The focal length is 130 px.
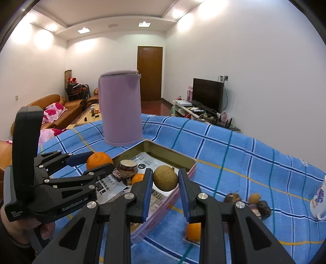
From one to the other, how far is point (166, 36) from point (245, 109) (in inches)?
151.50

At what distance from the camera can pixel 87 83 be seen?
3296 millimetres

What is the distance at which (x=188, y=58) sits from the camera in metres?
2.33

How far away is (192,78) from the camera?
7.614 feet

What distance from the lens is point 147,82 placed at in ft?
13.05

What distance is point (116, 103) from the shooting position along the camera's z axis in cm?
31.4

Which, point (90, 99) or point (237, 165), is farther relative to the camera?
point (90, 99)

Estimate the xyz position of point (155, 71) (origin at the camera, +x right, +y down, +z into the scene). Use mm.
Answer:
(-332, -2372, 3874)

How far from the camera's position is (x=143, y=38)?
3.16 metres

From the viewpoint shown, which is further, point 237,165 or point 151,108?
point 151,108

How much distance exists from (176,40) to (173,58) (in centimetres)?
58.3

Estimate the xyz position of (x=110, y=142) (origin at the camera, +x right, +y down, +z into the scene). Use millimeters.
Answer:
(-171, 9, 370)

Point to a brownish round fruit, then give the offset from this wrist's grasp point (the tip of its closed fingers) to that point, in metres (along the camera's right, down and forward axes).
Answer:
(165, 181), offset (-0.001, 0.001, -0.020)

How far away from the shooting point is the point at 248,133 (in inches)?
50.45

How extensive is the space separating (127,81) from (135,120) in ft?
0.40

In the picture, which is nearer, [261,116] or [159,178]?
[159,178]

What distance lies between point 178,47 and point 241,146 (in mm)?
3389

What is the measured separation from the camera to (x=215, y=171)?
28.5cm
